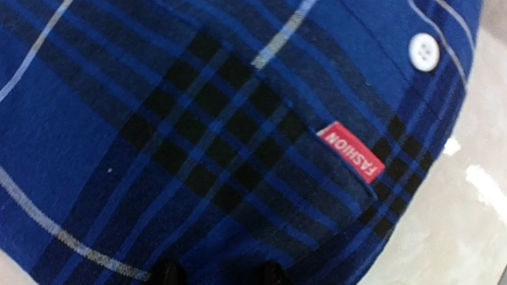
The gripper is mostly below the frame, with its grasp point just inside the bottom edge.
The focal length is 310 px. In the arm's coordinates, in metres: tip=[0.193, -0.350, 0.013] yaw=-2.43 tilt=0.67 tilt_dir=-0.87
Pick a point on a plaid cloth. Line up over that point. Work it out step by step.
Plaid cloth: at (143, 66)
Spot straight below the gripper: (219, 277)
Gap right in the picture ~ -0.027 m
Gap up in the picture ~ 0.072 m
Picture right, in the arm's axes = (cos(yaw), sin(yaw)) = (cos(-2.43), sin(-2.43)) = (-0.757, -0.653)
Picture up, in the arm's axes = (-sin(yaw), cos(yaw)) = (0.653, -0.757)
Move = gap right * picture right + gap up * picture up = -0.027 * (-0.757, -0.653) + 0.072 * (0.653, -0.757) = (0.067, -0.037) m
Target = tip + move = (0.193, -0.350) + (0.067, -0.037) = (0.260, -0.387) m
Distance to move = sqrt(0.067**2 + (-0.037)**2) = 0.077 m
Lined up before the move (within 0.02 m)? 0.077 >= 0.02, so no
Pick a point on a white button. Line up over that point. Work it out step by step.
White button: at (424, 47)
Spot straight below the gripper: (219, 277)
Gap right in the picture ~ 0.087 m
Gap up in the picture ~ 0.084 m
Picture right, in the arm's axes = (cos(yaw), sin(yaw)) = (cos(-2.43), sin(-2.43)) = (-0.757, -0.653)
Picture up, in the arm's axes = (-sin(yaw), cos(yaw)) = (0.653, -0.757)
Move = gap right * picture right + gap up * picture up = 0.087 * (-0.757, -0.653) + 0.084 * (0.653, -0.757) = (-0.011, -0.120) m
Target = tip + move = (0.193, -0.350) + (-0.011, -0.120) = (0.182, -0.470) m
Distance to move = sqrt((-0.011)**2 + (-0.120)**2) = 0.121 m
Lined up before the move (within 0.02 m)? 0.121 >= 0.02, so no
